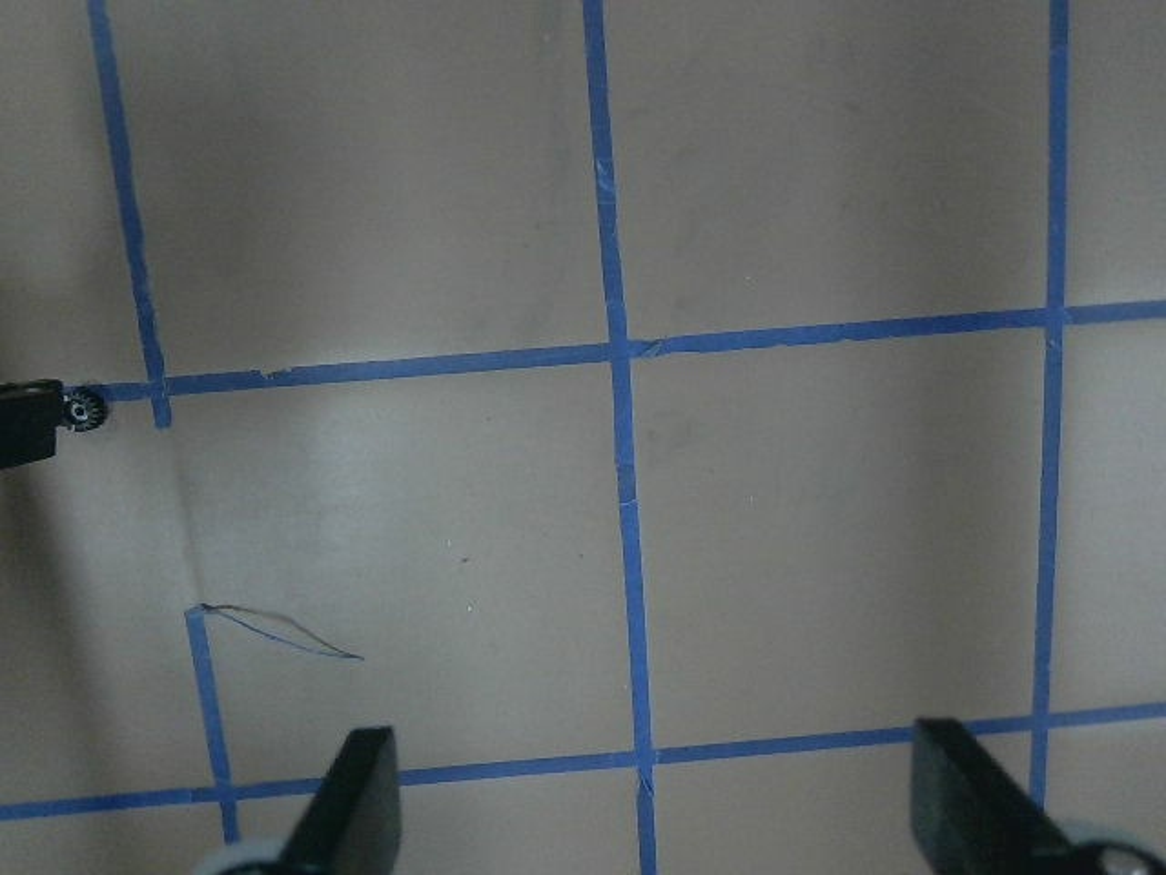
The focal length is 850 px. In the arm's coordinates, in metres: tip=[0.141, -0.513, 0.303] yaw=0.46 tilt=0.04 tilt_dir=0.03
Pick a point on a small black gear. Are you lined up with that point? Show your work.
Small black gear: pixel (86, 409)
Spot straight below the gripper: (590, 477)
Offset right in the picture ~ -0.262 m
Offset up in the picture ~ 0.045 m
Picture right, in the arm's axes = (cos(yaw), sin(yaw)) = (cos(0.46), sin(0.46)) = (0.896, 0.444)
Picture up, in the arm's axes = (-sin(yaw), cos(yaw)) = (-0.444, 0.896)
Move = offset right * picture right + offset up * picture up = -0.262 * (0.896, 0.444) + 0.045 * (-0.444, 0.896) = (-0.255, -0.076) m
Goal = tip + move = (0.141, -0.513) + (-0.255, -0.076) = (-0.114, -0.589) m
Distance to move = sqrt((-0.255)**2 + (-0.076)**2) = 0.266 m
Lined up (within 0.02 m)? 0.266 >= 0.02, so no
